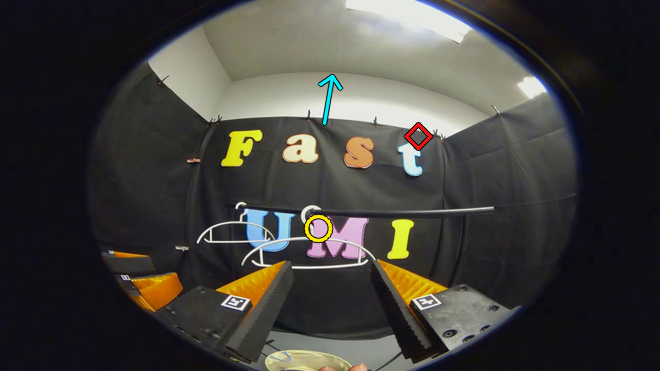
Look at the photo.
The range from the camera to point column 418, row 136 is 44.5 inches.
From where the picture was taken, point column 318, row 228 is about 35.9 inches away.
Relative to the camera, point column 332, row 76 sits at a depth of 62.6 inches.
